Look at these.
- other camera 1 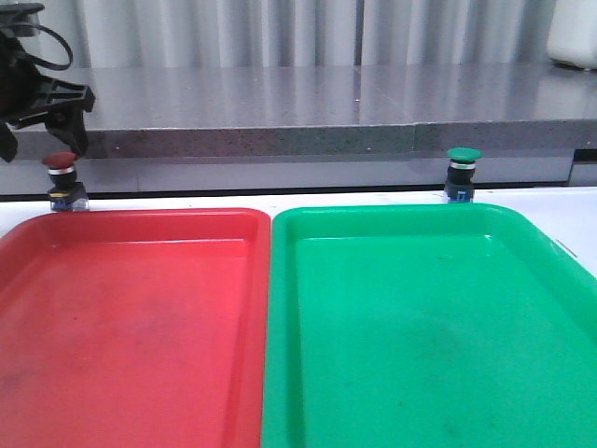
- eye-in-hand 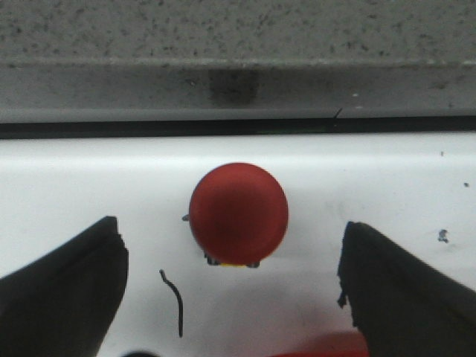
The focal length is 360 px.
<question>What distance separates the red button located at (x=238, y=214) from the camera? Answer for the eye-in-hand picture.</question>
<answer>13.7 cm</answer>
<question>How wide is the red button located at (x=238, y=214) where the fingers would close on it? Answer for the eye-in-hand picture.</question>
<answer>3.9 cm</answer>
